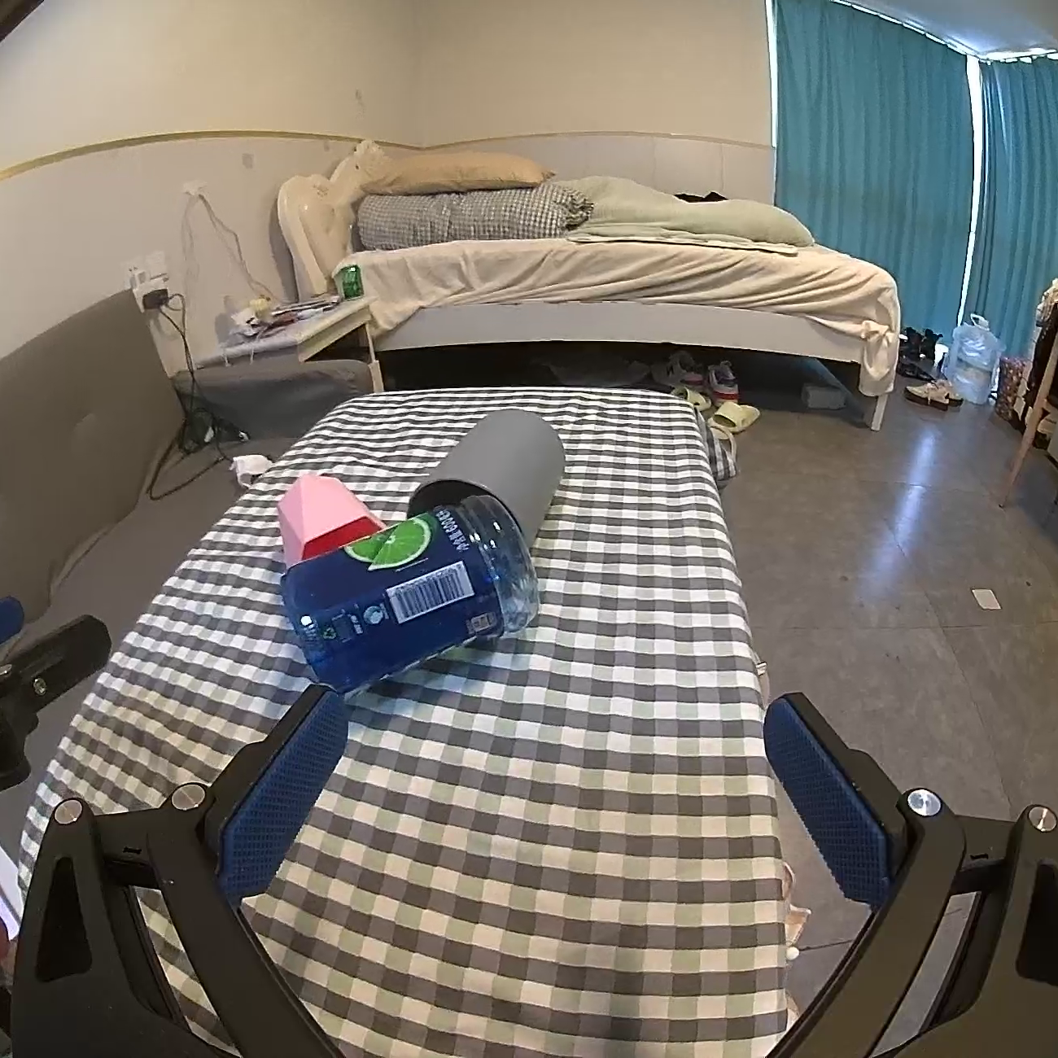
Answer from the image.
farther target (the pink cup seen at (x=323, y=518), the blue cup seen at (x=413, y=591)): pink cup
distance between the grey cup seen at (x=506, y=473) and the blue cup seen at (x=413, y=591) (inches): 4
